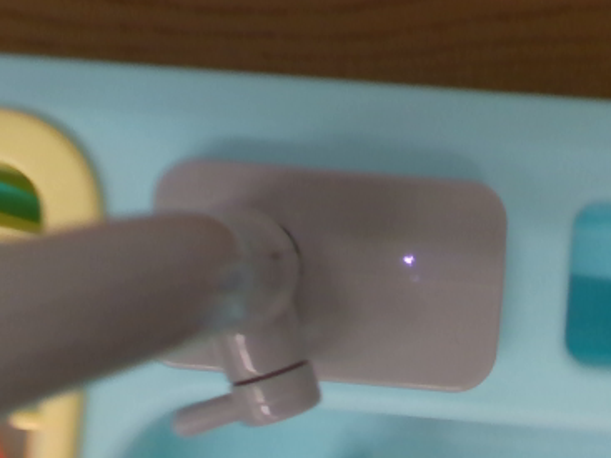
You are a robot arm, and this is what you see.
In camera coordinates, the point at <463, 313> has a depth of 9 in.
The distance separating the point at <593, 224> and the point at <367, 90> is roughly 3 in.
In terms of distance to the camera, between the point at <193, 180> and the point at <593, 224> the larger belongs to the point at <593, 224>.
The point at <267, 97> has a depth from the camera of 10 in.
